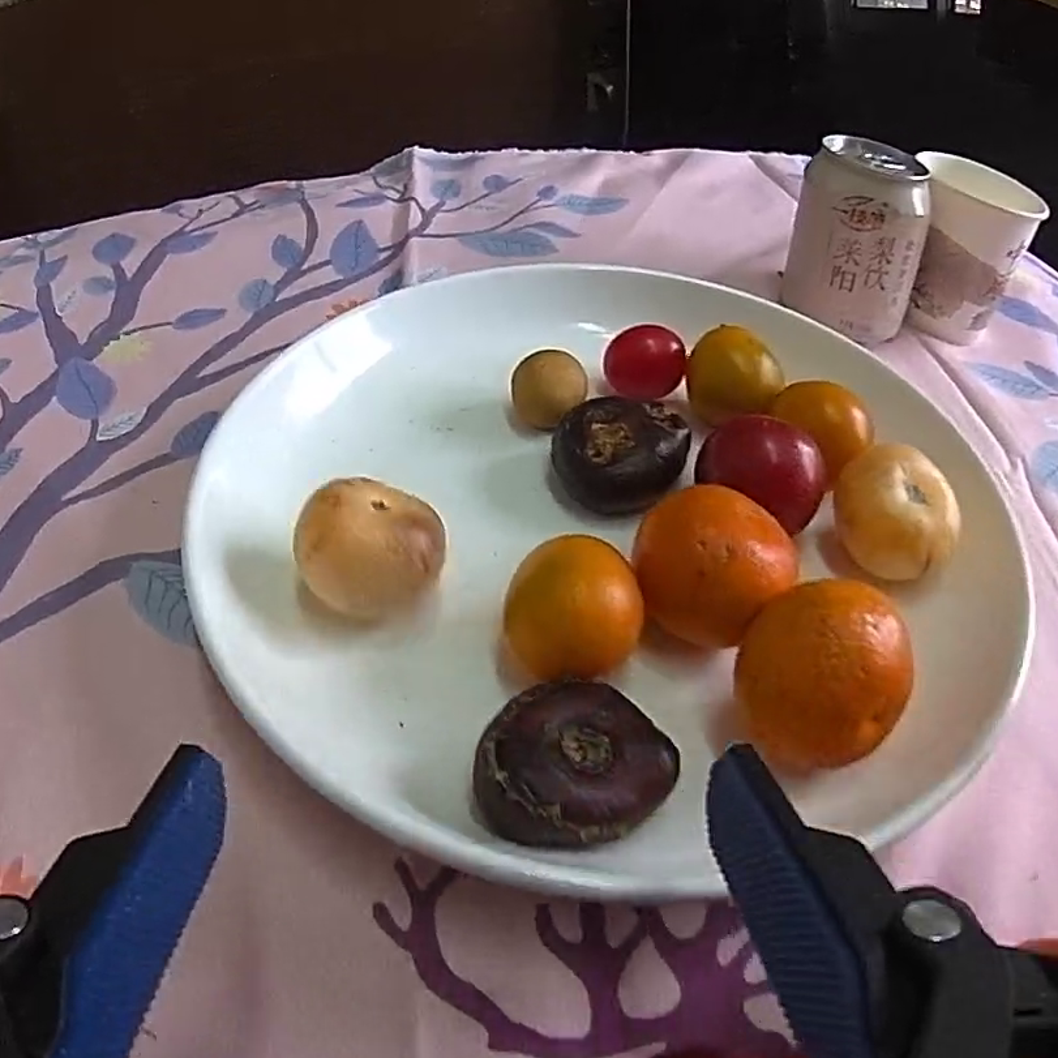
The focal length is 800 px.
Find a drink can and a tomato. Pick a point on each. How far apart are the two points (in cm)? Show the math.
Drink can: pixel (862, 217), depth: about 30.1 cm
Tomato: pixel (645, 358), depth: about 28.1 cm
Offset across the image: about 13.5 cm
Depth offset = 30.1 - 28.1 = 2.0 cm
Total distance = sqrt(offset across the image^2 + depth offset^2) = sqrt(13.5^2 + 2.0^2) = 13.6 cm
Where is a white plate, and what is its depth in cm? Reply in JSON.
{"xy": [392, 393], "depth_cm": 28.9}
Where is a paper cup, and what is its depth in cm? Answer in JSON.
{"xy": [985, 217], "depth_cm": 29.2}
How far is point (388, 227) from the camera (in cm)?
40.5
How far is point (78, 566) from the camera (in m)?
0.247
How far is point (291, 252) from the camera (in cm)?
39.1
